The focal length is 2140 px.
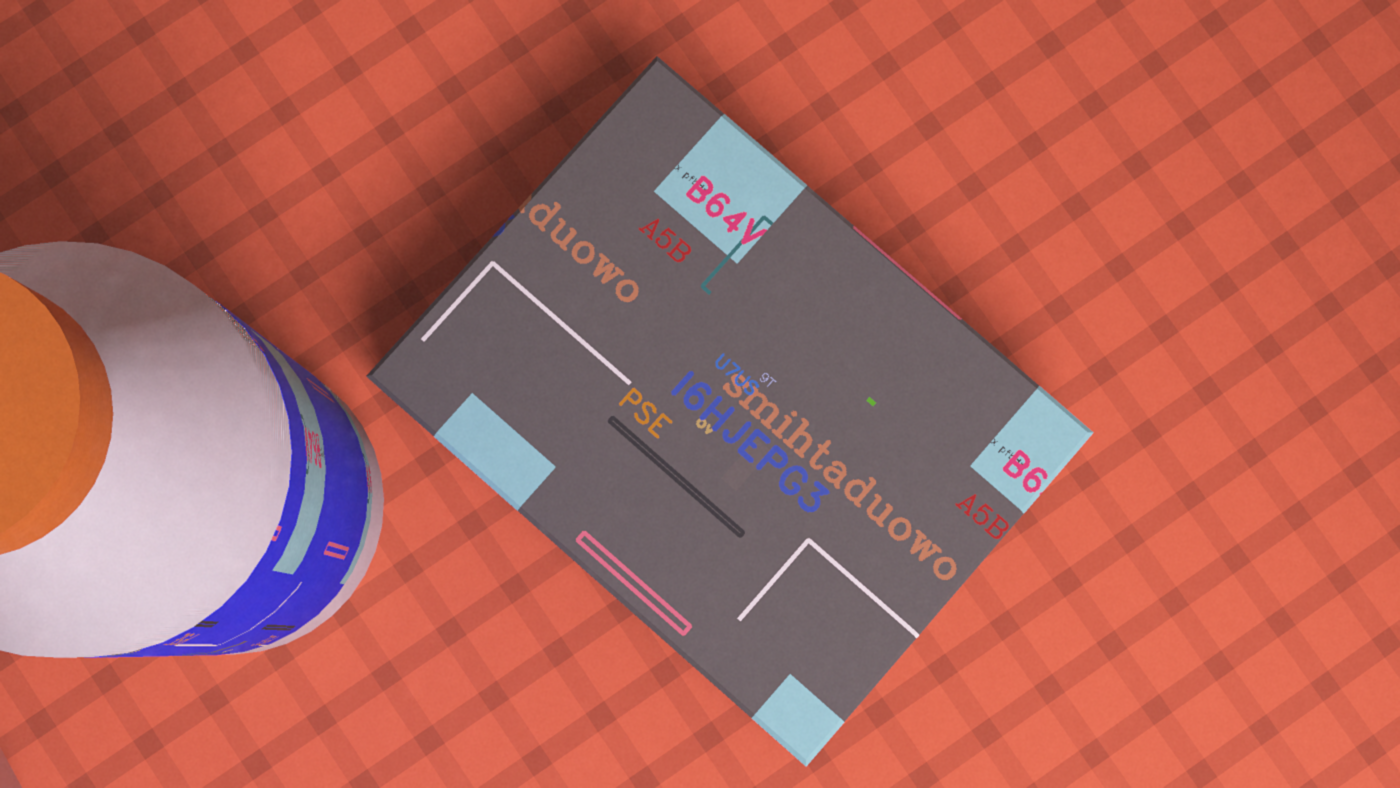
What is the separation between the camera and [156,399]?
0.241m

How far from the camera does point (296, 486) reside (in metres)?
0.281

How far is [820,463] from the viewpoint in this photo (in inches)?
13.38

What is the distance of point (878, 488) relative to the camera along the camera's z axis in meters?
0.340

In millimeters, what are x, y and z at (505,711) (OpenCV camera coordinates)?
(-33, 54, 362)

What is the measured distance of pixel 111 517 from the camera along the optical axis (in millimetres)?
237

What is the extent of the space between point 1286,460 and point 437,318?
148mm

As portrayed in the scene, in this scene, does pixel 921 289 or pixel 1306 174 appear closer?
pixel 921 289

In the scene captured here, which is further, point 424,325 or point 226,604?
point 424,325

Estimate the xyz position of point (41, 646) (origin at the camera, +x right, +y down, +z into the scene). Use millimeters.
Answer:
(-79, 30, 255)

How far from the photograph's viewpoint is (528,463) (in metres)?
0.339

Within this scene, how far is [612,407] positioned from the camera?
34.0 centimetres

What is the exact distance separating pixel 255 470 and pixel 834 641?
11.2cm

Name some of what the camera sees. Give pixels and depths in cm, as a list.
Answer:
- box (730, 408): 34.1 cm

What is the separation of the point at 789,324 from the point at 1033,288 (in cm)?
5.3

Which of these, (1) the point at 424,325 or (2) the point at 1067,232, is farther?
(2) the point at 1067,232

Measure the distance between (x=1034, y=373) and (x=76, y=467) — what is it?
19.5 cm

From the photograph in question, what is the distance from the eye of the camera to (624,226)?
1.128 feet
